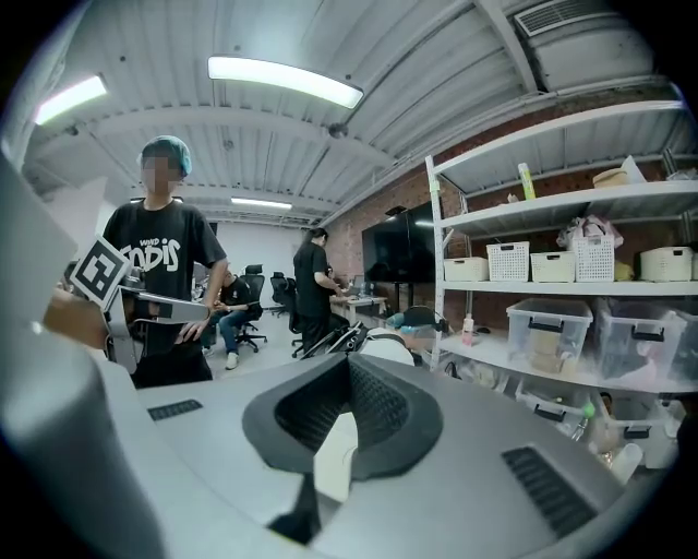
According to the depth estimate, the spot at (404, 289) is 2.06 m from the camera.
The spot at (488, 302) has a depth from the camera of 1.25 m.
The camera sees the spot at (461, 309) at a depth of 1.49 m.
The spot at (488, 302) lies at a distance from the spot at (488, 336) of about 0.38 m.
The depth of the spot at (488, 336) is 1.02 m.
